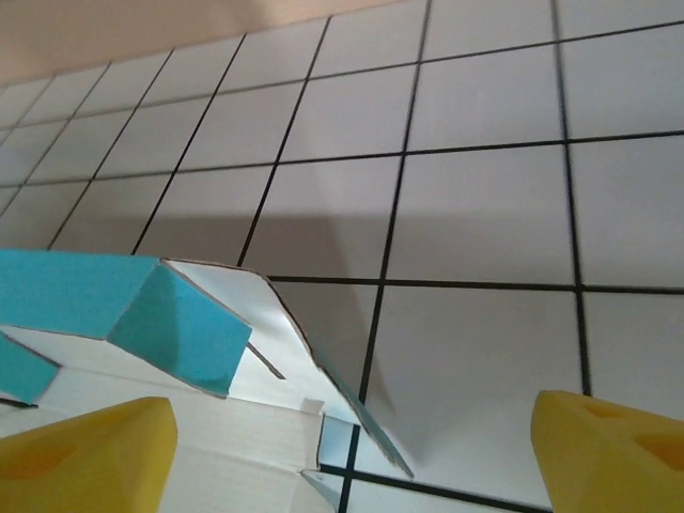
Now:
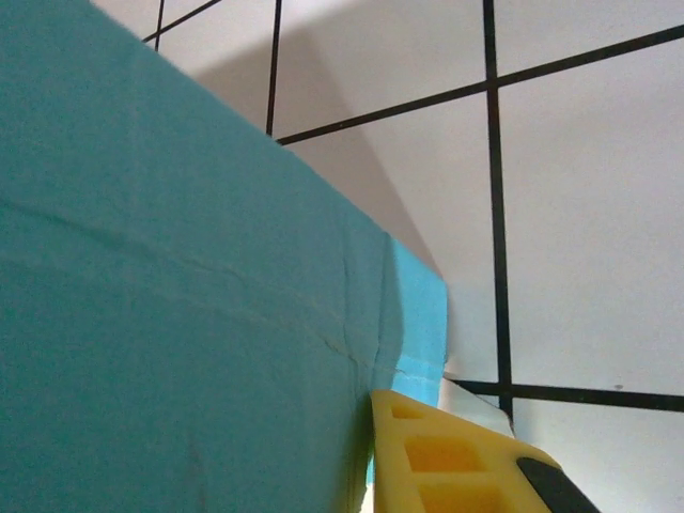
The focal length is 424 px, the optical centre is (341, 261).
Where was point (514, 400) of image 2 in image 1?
[353, 480]
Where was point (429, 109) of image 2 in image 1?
[344, 285]
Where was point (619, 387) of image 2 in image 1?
[411, 478]
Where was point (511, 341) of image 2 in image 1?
[359, 441]
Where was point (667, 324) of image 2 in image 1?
[442, 443]
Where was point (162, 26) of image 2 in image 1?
[179, 168]
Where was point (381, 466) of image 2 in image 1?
on the gripper
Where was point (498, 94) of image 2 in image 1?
[384, 289]
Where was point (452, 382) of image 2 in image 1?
[318, 464]
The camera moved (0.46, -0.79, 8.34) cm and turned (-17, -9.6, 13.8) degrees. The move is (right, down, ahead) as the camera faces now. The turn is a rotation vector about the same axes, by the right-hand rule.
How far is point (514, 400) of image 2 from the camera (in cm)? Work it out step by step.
Same point in image 1: (353, 480)
Lens distortion: small
With the camera's turn undone = (353, 480) rotated by (17, 9.6, -13.8) degrees = (455, 326)
Shift in y = 326 - 400 = -74 px
Pixels from centre = 326 - 261 = 65 px
Depth = (focal length · move down - pixels from centre · move ahead) / shift = (424 · (-0.79) - 65 · 8.34) / (-74) = (-334.96 - 542.1) / (-74) = -877.06 / (-74) = 11.9 cm
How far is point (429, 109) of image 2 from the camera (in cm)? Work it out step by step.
Same point in image 1: (344, 285)
Lens distortion: small
With the camera's turn undone = (344, 285) rotated by (17, 9.6, -13.8) degrees = (407, 147)
Shift in y = 147 - 109 = 38 px
Pixels from centre = 147 - 261 = -114 px
Depth = (focal length · move down - pixels from centre · move ahead) / shift = (424 · (-0.79) - (-114) · 8.34) / 38 = (-334.96 - (-950.76)) / 38 = 615.8 / 38 = 16.2 cm
